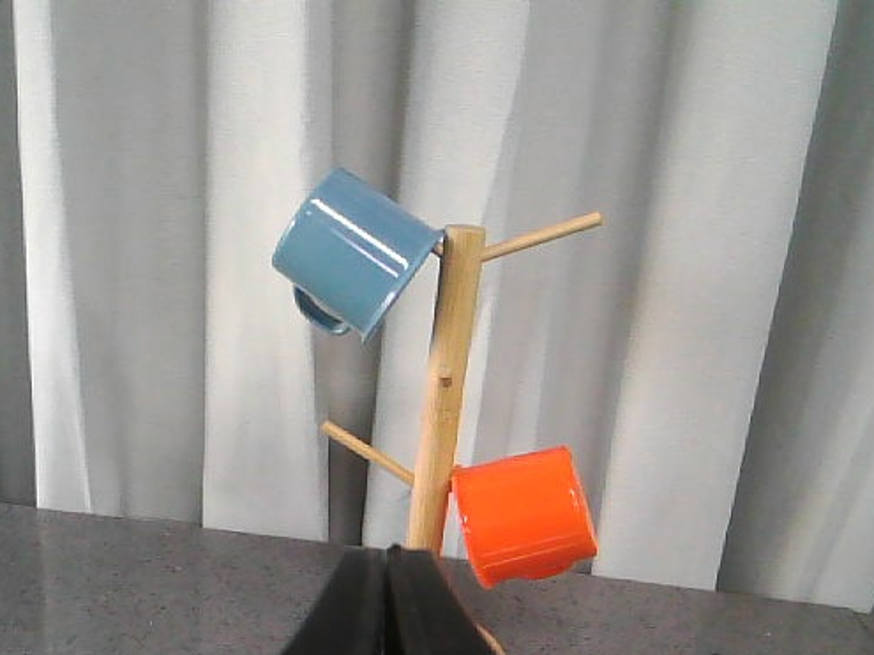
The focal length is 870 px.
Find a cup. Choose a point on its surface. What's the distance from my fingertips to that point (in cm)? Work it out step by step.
Where the fingertips would meet: pixel (403, 642), depth ≈ 11.7 cm
Cup: pixel (348, 251), depth ≈ 44.4 cm
Ahead = object depth - fingertip depth = 44.4 - 11.7 = 32.7 cm
Right of the fingertips ≈ -2.0 cm
Down from the fingertips ≈ -10.9 cm
Total distance = √(ahead² + right² + down²) = √(32.7² + (-2.0)² + (-10.9)²) = 34.5 cm
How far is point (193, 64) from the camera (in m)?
0.604
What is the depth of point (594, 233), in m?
0.616
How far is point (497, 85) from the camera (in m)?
0.563
